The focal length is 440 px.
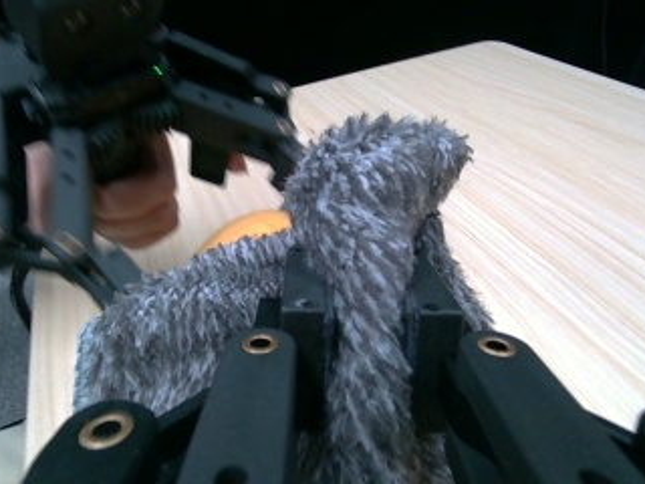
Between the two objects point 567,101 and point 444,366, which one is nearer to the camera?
point 444,366

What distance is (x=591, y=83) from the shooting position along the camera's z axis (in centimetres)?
49.6

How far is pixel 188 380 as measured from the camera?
0.294 ft

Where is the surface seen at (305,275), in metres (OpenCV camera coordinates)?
(-0.003, 0.006, 0.084)

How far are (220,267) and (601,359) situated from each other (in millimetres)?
222

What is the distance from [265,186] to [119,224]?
7.07 inches

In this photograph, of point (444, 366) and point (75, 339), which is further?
point (75, 339)

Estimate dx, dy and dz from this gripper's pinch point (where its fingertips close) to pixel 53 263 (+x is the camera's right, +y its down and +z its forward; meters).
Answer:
(-0.087, 0.000, 0.017)

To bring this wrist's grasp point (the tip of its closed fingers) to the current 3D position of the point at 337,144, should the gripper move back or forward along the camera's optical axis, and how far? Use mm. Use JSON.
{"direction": "back", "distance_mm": 22}

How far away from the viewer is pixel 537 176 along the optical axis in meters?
0.363

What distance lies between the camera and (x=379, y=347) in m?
0.075

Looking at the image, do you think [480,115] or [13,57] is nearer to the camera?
[13,57]

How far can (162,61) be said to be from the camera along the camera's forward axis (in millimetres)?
171

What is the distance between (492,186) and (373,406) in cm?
32.1

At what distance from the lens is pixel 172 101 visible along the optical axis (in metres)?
0.167

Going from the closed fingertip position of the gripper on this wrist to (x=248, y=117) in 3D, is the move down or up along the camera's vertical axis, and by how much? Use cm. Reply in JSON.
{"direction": "up", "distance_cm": 5.7}

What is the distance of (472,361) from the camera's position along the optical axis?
2.61 inches

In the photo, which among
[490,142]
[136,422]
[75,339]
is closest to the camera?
[136,422]

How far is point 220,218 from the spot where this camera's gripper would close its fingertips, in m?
0.250

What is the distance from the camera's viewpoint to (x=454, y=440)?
0.218 ft

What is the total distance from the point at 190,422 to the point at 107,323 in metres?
0.040

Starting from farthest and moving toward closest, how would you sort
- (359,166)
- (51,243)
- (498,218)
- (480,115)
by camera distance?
(480,115) > (498,218) > (51,243) > (359,166)

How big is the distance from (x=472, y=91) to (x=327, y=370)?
0.496m

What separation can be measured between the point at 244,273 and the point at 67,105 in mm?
99

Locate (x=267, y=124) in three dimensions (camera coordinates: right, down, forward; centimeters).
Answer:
(-2.2, -4.8, 17.6)

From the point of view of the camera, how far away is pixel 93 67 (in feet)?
0.509

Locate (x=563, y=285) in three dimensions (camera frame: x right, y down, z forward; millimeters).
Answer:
(147, 27, 272)
